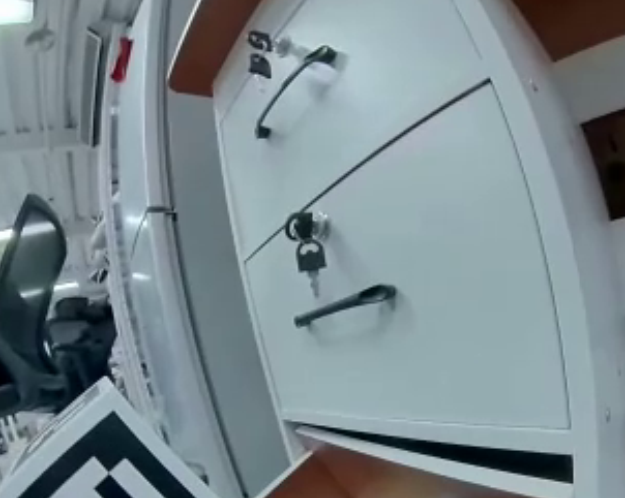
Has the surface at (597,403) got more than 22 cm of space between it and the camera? No.
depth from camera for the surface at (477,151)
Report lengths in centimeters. 14.6 cm.
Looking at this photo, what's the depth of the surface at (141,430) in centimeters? 10.4 cm.
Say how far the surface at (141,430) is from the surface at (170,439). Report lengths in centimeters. 102.5 cm.
